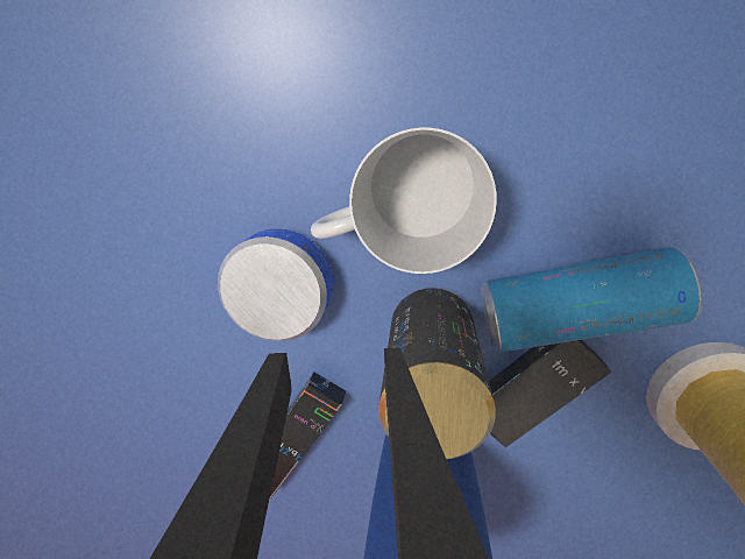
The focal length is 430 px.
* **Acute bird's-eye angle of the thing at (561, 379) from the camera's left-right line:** 48 degrees
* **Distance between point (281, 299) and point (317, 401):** 10 centimetres
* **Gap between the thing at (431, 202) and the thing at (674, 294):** 4 centimetres
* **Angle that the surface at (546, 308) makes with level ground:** 25 degrees
